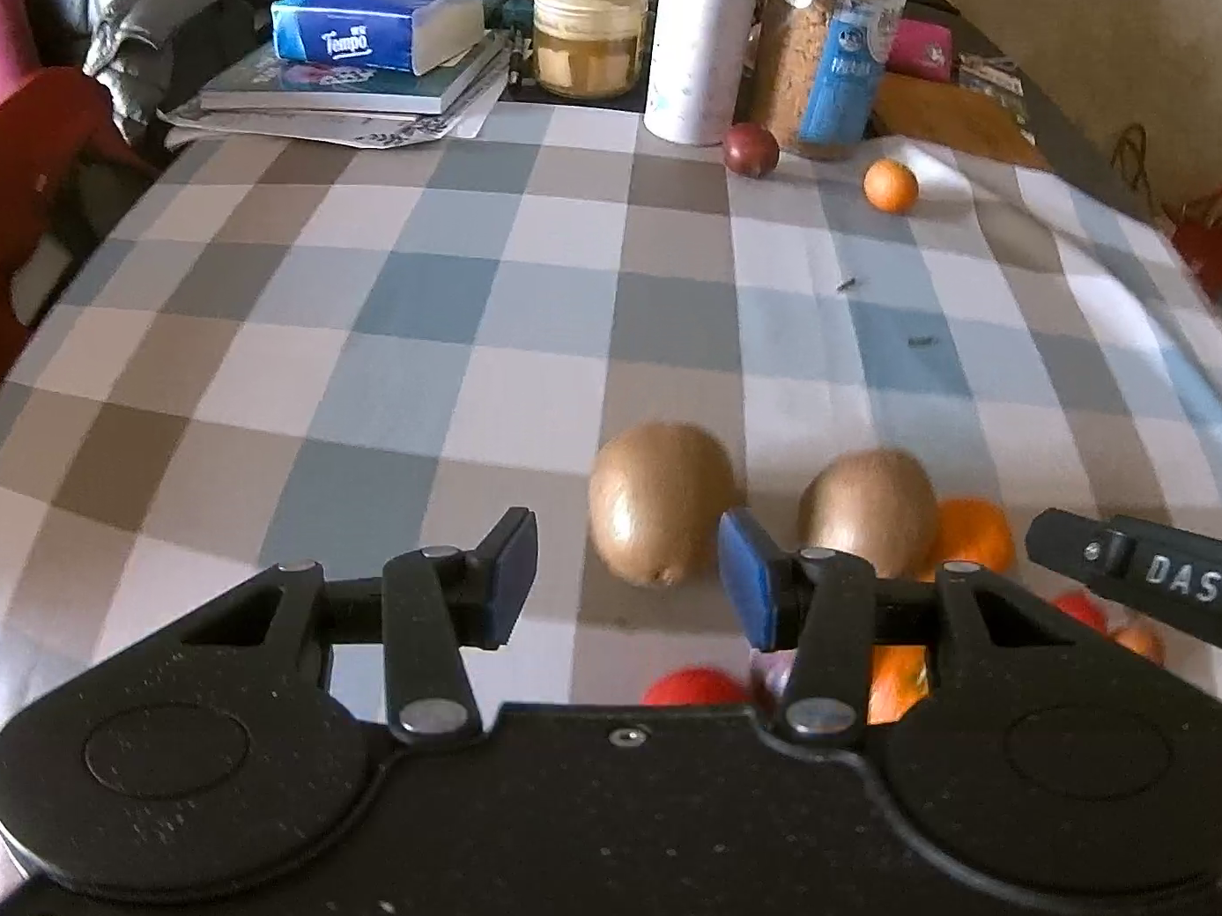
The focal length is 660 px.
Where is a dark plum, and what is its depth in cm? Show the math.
Position in the image: (749, 150)
Opposite edges: (723, 150), (779, 150)
Apparent size = 779 − 723 = 56 px
Real size ≈ 3.7 cm
Depth = focal length × real size ÷ apparent size = 660 × 3.7 ÷ 56 = 43.6 cm
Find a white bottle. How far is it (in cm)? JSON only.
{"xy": [705, 7], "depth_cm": 37.2}
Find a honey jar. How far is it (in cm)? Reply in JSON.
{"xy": [590, 29], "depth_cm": 43.4}
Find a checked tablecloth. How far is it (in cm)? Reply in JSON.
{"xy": [449, 342], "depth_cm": 30.3}
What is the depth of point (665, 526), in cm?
20.8
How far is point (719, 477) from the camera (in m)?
0.220
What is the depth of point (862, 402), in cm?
30.2
